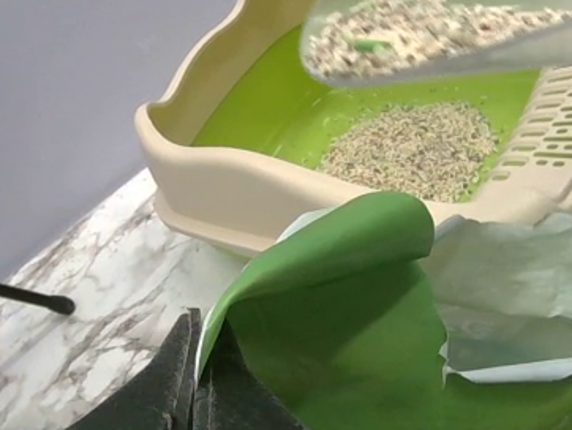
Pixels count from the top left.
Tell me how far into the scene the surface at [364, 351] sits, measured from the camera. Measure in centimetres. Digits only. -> 14.9
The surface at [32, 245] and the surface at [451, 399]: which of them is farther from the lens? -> surface at [32, 245]
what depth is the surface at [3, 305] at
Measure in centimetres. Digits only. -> 68.7
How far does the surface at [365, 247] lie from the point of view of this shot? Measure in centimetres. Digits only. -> 13.2
